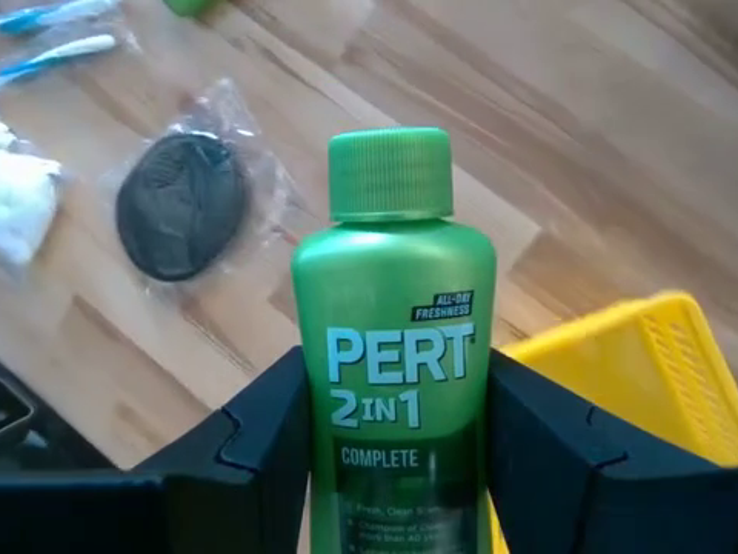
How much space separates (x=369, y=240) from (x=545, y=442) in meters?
0.04

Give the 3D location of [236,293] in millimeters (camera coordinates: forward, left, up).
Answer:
(310, 84, -10)

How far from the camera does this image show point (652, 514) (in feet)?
0.17

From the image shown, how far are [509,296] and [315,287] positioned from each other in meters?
0.21

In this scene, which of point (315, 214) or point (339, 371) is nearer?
point (339, 371)

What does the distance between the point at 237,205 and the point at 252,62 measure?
83mm

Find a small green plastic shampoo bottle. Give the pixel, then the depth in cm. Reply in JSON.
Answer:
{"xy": [389, 354], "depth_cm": 8.0}

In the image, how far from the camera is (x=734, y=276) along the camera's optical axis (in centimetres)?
24.9

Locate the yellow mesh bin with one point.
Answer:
[648,377]

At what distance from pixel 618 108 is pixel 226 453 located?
0.26m

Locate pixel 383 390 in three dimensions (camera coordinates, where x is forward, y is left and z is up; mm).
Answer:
(81, -2, -18)

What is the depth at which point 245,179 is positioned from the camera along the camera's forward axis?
294mm

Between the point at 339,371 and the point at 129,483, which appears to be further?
the point at 339,371

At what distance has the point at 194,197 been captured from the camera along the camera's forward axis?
0.30m

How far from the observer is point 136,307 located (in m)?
0.33

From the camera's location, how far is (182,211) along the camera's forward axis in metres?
0.30

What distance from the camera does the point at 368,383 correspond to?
8.2 cm

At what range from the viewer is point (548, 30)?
24.9 cm

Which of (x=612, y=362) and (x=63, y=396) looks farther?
(x=63, y=396)
